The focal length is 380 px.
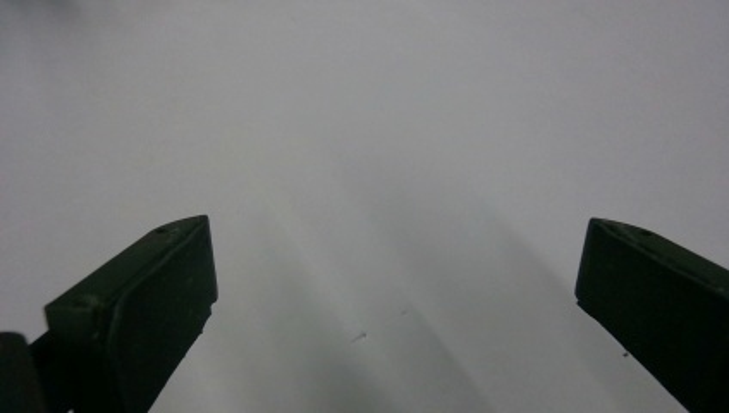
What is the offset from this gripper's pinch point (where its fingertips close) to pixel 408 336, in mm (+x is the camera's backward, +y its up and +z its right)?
(-26, -42, 8)

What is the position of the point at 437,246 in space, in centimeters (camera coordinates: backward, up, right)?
(-15.8, -1.7, 3.1)

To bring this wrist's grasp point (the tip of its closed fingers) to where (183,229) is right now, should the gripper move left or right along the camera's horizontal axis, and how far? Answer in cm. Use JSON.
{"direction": "left", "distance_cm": 4.7}

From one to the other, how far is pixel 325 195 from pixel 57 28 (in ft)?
0.71

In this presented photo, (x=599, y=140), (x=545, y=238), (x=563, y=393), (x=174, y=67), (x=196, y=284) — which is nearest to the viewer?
(x=196, y=284)

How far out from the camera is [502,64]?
0.22m

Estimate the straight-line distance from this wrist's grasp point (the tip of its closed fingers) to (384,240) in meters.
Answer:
0.05

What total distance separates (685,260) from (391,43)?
20.0 cm

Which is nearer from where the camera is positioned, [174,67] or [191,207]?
[191,207]

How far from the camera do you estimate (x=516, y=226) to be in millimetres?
163

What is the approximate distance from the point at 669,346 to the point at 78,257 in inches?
7.64

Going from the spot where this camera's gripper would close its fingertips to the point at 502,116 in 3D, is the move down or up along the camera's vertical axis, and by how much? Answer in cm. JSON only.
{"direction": "up", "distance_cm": 5.4}

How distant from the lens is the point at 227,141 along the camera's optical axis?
186mm

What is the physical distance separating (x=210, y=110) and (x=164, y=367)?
16.0 cm

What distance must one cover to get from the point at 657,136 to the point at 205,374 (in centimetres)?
23.7

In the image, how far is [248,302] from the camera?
14.4cm

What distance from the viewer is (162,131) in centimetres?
19.0

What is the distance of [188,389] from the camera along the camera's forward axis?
12.8 cm

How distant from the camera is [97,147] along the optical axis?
18.4cm

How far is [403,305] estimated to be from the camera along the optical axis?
144mm

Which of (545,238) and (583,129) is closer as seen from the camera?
(545,238)

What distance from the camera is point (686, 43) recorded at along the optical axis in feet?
0.77

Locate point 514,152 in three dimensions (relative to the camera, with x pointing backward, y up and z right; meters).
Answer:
(-0.186, 0.027, 0.075)

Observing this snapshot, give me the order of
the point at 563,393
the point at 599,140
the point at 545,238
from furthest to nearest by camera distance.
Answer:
the point at 599,140 > the point at 545,238 > the point at 563,393

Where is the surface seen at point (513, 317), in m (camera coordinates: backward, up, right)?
(-0.142, -0.043, 0.057)

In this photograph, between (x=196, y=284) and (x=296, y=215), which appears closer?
(x=196, y=284)

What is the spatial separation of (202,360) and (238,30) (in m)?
0.20
